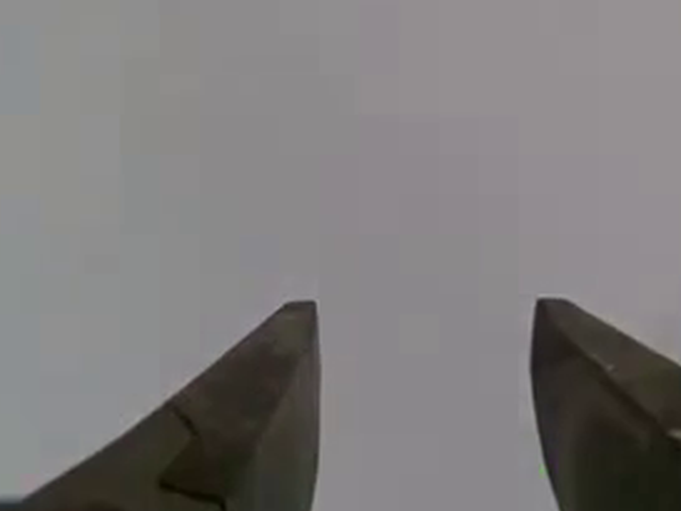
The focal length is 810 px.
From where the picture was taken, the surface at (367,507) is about 21.1 centimeters away.
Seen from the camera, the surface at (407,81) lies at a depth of 19.3 centimeters.
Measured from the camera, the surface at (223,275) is 20.1 centimeters away.
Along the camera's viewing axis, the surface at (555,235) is 19.9 centimeters out.
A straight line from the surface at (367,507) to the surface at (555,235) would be 8.4 centimeters long.
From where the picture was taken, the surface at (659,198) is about 19.7 centimeters away.
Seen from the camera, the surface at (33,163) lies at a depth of 19.7 centimeters.
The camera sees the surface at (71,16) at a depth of 19.1 centimeters.
